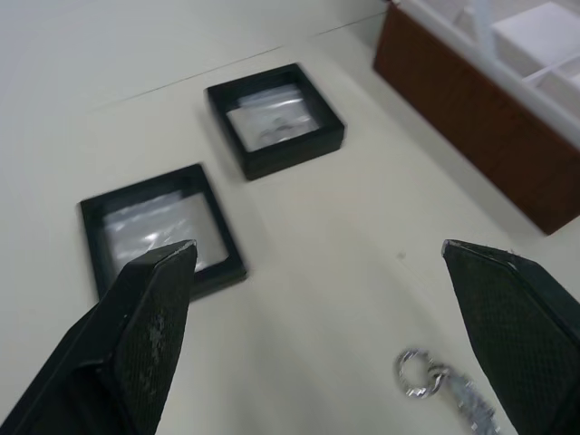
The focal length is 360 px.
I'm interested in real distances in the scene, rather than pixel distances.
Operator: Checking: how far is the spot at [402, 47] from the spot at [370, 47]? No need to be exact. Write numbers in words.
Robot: six centimetres
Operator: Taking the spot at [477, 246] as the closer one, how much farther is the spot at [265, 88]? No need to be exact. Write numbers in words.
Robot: sixteen centimetres
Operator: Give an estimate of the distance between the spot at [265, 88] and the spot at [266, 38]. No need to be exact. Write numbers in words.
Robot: eight centimetres
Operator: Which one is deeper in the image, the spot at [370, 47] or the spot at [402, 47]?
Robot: the spot at [370, 47]
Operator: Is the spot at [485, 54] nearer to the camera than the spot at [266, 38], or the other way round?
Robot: the spot at [485, 54]
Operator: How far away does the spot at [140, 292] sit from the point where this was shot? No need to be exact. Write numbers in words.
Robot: seven centimetres
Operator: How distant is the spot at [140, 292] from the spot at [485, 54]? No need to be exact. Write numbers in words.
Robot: twenty-two centimetres
